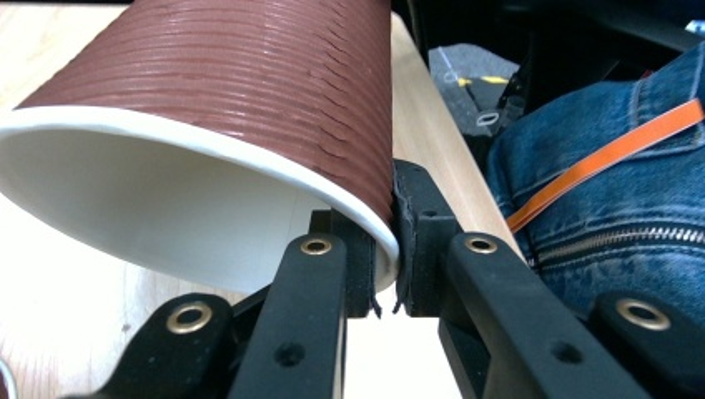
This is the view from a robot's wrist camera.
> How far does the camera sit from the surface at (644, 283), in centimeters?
about 18.6 centimeters
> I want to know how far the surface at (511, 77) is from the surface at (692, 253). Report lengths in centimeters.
about 137.4 centimeters
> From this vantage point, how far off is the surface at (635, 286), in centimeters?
about 19.0 centimeters
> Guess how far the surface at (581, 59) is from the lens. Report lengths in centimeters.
about 36.3 centimeters
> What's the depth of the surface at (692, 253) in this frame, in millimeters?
about 177 millimeters
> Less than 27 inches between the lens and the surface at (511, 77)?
nope
